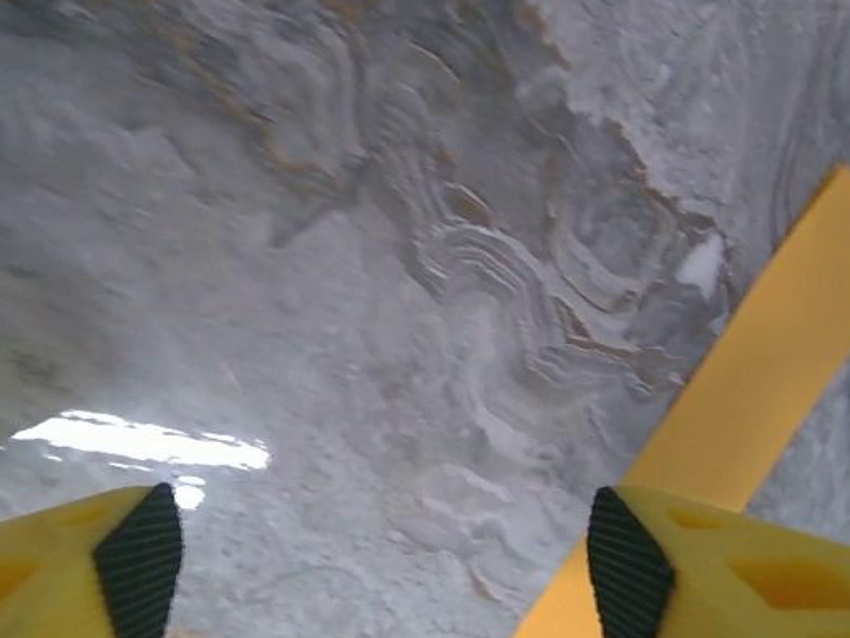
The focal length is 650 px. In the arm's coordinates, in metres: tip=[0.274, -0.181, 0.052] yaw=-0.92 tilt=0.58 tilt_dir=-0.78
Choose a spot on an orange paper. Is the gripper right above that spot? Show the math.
Orange paper: at (825, 284)
Going straight down, the gripper lands at: (270, 395)
Error right in the picture ≈ 0.215 m
Error up in the picture ≈ -0.023 m, after correcting for the viewing angle (in raw pixels, the point is above the landing spot)
Picture right, in the arm's axes = (cos(yaw), sin(yaw)) = (cos(-0.92), sin(-0.92)) = (0.606, -0.796)
Picture up, in the arm's axes = (-sin(yaw), cos(yaw)) = (0.796, 0.606)
Move = error right · picture right + error up · picture up = 0.215 · (0.606, -0.796) + (-0.023) · (0.796, 0.606) = (0.112, -0.185) m
Target = tip + move = (0.274, -0.181) + (0.112, -0.185) = (0.386, -0.366) m
Length of the move = √(0.112² + (-0.185)²) = 0.216 m
Lined up (within 0.02 m)? 0.216 ≥ 0.02, so no
